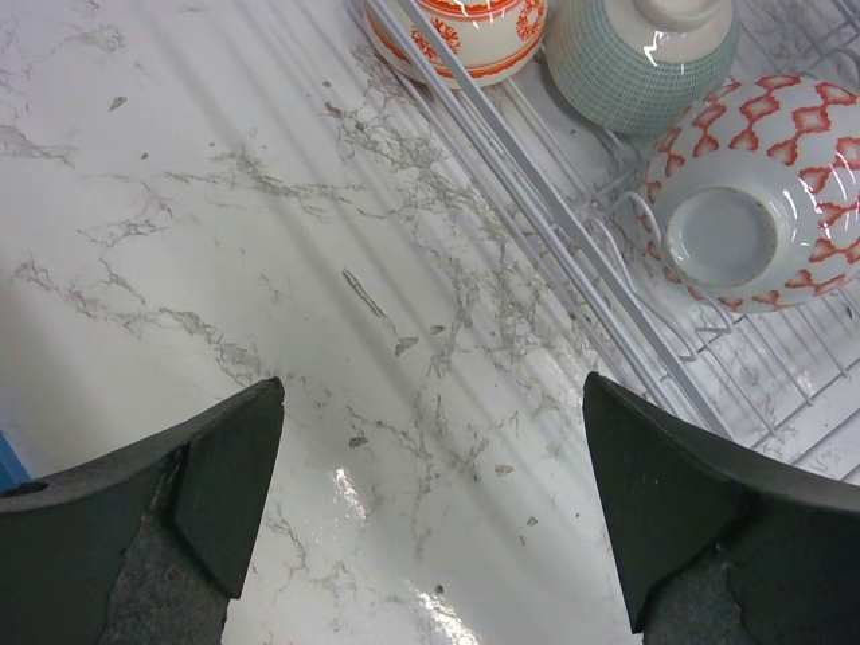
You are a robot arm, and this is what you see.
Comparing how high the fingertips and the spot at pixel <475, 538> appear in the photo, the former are higher.
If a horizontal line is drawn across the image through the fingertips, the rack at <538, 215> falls above it.
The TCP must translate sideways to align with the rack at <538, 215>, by 57 mm right.
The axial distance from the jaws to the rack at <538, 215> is 151 mm.
